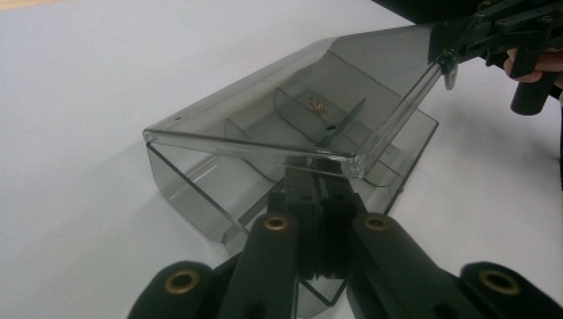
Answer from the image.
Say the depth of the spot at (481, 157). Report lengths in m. 0.296 m
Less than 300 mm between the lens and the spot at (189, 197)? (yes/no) yes
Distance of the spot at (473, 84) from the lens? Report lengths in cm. 39.7 cm
